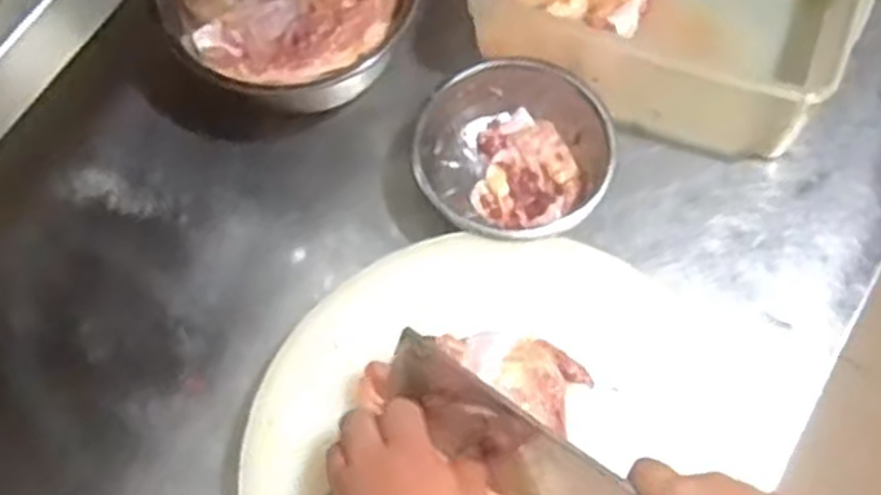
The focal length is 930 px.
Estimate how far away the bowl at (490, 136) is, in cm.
78.4
